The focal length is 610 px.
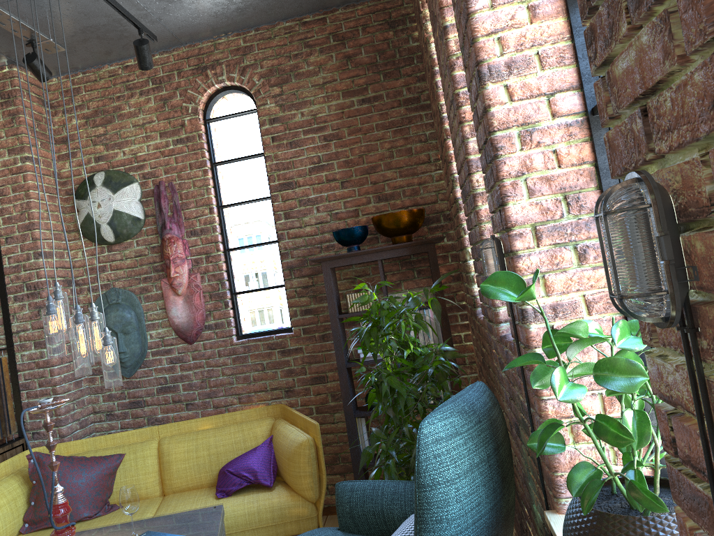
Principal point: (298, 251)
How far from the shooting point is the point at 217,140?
4.39 meters

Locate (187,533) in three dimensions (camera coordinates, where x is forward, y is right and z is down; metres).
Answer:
(2.75, -0.50, 1.26)

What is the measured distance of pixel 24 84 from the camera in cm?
424

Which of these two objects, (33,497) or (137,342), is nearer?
(33,497)

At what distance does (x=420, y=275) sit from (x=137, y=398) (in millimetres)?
2138

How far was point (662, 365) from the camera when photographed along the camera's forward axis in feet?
2.23

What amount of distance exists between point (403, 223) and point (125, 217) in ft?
6.31

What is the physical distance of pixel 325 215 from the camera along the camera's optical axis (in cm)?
409

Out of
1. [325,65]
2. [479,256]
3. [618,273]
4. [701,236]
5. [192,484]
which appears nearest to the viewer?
[701,236]

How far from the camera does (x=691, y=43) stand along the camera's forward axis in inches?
19.5

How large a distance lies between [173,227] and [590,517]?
11.3 ft

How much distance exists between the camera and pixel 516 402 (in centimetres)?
209

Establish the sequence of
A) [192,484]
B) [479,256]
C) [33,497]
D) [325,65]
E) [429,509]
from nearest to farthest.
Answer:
[429,509] → [479,256] → [33,497] → [192,484] → [325,65]

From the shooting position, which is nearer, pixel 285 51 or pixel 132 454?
pixel 132 454

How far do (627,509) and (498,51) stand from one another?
1.15 meters

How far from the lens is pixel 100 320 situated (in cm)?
281

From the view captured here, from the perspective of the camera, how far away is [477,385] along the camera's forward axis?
2059 millimetres

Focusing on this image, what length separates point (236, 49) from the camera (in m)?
4.24

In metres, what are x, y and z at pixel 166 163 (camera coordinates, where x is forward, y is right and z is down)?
(4.32, -0.93, -0.62)

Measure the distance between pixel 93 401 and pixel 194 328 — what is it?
94 cm

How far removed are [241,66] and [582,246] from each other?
10.3 feet

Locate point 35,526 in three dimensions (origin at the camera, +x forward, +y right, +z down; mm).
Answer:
(3499, -1496, 1561)

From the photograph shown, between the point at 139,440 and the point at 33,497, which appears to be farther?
the point at 139,440
